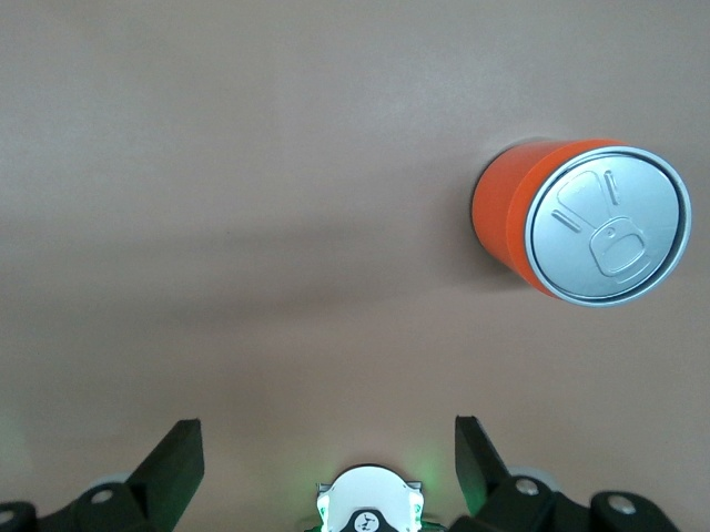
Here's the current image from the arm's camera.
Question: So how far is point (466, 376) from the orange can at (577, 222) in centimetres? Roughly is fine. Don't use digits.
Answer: thirty-five centimetres

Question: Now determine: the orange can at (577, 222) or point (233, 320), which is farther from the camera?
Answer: point (233, 320)

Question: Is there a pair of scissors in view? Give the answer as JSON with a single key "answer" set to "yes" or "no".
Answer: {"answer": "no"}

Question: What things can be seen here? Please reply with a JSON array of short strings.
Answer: ["can", "gripper", "plain grey-beige surface"]

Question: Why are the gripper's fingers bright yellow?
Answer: The gripper's fingers are actually black, not bright yellow.

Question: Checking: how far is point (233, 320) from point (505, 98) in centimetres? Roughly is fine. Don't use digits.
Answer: fifty-two centimetres

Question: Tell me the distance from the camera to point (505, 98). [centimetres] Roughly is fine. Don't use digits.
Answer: fifty-eight centimetres

